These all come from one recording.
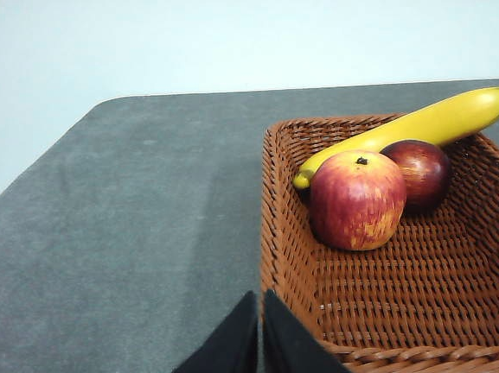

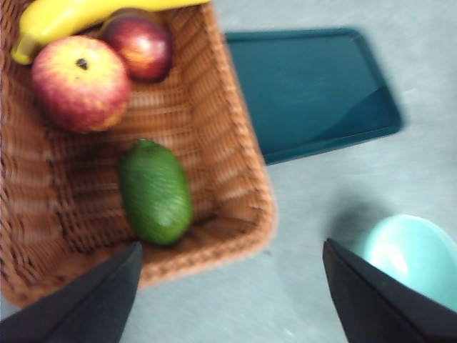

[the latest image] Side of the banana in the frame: left.
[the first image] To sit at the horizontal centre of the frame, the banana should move left.
